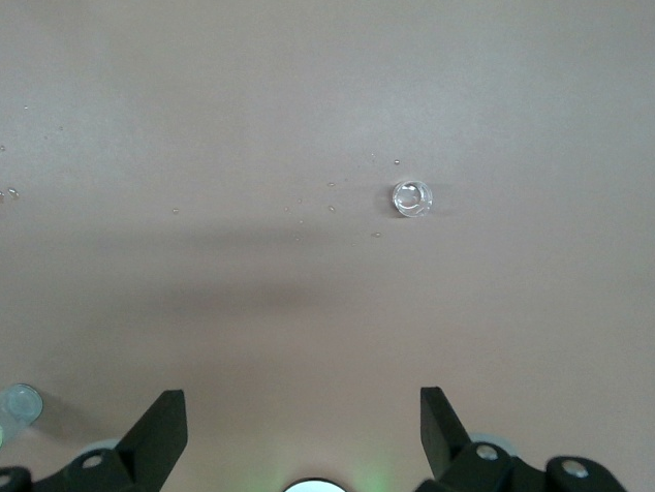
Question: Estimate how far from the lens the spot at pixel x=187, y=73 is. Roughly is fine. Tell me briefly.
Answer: Close to 58 cm.

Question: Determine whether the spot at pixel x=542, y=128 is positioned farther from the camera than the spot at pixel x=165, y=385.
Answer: no

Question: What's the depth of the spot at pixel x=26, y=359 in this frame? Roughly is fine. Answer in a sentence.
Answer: It's about 68 cm away.

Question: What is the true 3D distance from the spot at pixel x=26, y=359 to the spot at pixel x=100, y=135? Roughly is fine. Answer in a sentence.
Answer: I'd say 40 cm.

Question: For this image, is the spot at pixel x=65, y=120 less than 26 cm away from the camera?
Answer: no

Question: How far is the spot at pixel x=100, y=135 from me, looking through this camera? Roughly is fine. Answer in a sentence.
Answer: The camera is 60 cm from the spot at pixel x=100, y=135.

